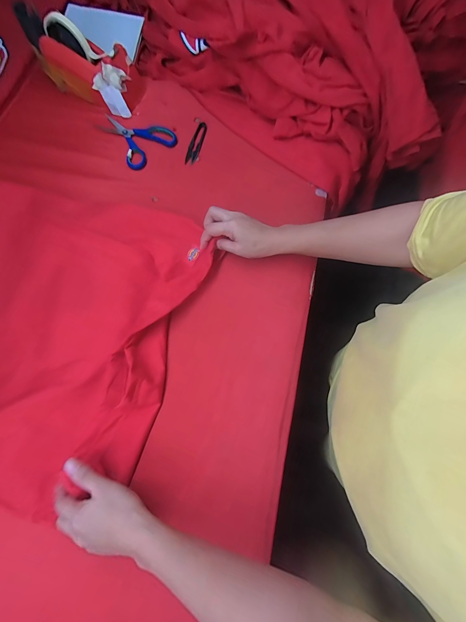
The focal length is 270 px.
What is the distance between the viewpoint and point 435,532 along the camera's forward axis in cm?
18.1

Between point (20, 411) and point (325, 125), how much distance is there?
2.214 ft

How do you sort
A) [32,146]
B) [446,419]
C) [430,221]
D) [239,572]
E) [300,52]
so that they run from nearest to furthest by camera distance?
1. [446,419]
2. [239,572]
3. [430,221]
4. [300,52]
5. [32,146]

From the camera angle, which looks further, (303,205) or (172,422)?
(303,205)

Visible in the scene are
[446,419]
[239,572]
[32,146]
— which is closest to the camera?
[446,419]

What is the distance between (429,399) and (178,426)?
34.4 centimetres

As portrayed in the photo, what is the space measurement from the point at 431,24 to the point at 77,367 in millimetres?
887

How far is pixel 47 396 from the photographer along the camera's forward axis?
1.314ft

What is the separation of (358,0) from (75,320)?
690 millimetres

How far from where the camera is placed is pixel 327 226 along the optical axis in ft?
1.313

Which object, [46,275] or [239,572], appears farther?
[46,275]

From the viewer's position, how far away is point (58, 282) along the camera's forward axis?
44.9 cm

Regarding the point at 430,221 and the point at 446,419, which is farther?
the point at 430,221

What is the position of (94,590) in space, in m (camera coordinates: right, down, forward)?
(-0.207, 0.415, 0.405)

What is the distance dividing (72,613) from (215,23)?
3.154ft

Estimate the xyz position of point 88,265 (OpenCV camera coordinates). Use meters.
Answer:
(-0.240, -0.075, 0.452)

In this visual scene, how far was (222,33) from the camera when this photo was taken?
0.486m

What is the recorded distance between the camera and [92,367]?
0.413 m

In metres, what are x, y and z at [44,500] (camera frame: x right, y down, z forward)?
(-0.263, 0.263, 0.380)

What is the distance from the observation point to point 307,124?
1.647ft

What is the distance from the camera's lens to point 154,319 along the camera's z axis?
41.9cm

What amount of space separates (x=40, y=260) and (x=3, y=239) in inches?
3.58

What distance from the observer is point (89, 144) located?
22.27 inches
